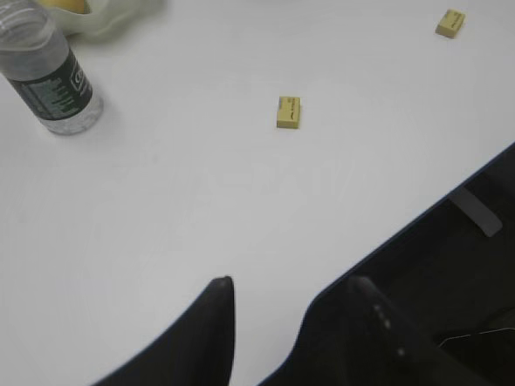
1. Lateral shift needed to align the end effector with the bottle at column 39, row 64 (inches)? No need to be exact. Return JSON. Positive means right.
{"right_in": -8}
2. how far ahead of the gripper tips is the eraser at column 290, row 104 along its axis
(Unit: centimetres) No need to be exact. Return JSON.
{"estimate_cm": 32}
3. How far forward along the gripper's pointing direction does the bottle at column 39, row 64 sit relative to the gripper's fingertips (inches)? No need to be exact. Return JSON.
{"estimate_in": 10}
